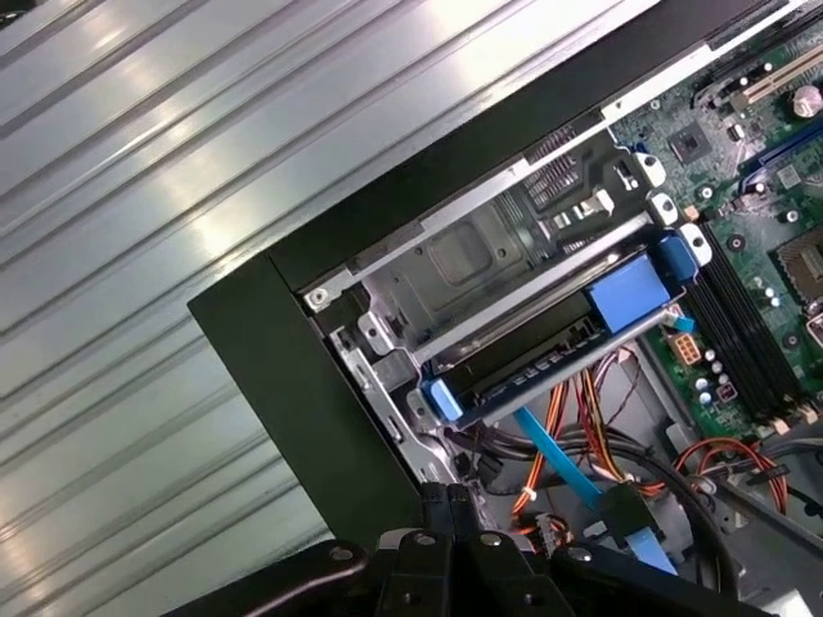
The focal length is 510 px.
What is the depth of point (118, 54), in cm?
34.8
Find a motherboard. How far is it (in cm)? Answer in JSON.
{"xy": [733, 134], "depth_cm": 32.5}
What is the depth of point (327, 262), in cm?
18.0
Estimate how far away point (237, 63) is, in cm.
34.9
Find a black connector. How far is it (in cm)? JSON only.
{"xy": [624, 510], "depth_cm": 15.2}
